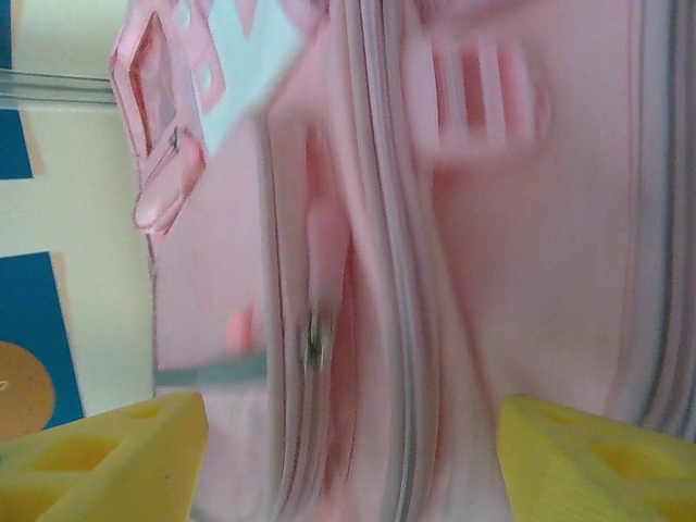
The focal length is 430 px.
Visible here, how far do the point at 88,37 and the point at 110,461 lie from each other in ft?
2.06

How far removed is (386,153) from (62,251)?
26.87 inches

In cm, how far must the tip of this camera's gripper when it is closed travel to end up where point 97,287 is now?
68.5

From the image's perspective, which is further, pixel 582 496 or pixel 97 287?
pixel 97 287

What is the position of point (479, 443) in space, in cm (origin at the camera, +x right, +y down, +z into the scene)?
(3.6, 4.9, 11.4)

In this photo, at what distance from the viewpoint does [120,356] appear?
26.53 inches

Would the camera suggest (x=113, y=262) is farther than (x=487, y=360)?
Yes

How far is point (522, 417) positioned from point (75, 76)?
2.512ft

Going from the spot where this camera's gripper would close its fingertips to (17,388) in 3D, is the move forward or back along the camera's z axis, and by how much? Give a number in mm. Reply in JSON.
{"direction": "forward", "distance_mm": 501}

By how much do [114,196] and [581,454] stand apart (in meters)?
0.75

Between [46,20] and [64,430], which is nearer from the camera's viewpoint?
[64,430]

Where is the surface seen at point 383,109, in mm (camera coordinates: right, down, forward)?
(9, -38, 107)

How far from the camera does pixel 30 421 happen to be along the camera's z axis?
1.976ft

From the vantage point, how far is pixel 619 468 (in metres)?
0.07

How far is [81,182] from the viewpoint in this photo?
65.1cm

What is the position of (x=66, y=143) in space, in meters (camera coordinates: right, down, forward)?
(-0.423, -0.179, 0.642)

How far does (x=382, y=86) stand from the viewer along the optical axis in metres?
0.11

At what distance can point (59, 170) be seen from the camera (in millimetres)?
635

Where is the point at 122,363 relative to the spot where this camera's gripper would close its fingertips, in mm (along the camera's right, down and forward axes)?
(-357, 130, 581)

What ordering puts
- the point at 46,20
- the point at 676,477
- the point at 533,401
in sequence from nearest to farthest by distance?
1. the point at 676,477
2. the point at 533,401
3. the point at 46,20

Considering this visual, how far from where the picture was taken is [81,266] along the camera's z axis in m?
0.65

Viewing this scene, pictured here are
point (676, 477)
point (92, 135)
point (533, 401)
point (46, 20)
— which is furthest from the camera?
point (92, 135)

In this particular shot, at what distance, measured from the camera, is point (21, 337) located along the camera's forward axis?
599 millimetres

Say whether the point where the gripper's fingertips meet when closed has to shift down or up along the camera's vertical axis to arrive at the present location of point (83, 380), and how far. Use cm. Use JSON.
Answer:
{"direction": "down", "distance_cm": 14.7}

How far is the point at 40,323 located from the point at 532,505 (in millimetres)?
719

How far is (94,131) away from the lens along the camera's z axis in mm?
665

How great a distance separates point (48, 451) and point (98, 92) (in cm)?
74.4
